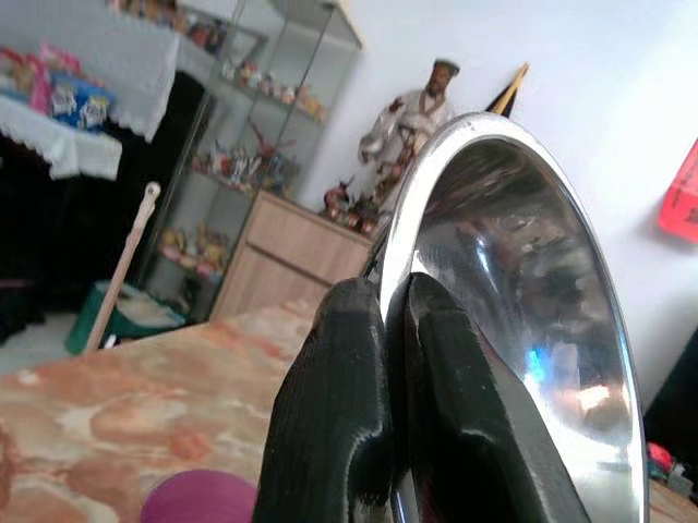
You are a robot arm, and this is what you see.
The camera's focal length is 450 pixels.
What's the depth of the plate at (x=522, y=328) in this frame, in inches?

The camera is 7.6 in from the plate at (x=522, y=328).

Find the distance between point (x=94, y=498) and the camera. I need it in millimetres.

I'd say 306 mm.

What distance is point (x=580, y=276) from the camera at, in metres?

It's roughly 0.190 m from the lens.

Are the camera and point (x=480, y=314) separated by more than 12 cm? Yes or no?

Yes.

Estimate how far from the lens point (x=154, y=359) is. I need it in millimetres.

512 mm, roughly.

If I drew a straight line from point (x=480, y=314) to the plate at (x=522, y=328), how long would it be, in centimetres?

2.7 cm

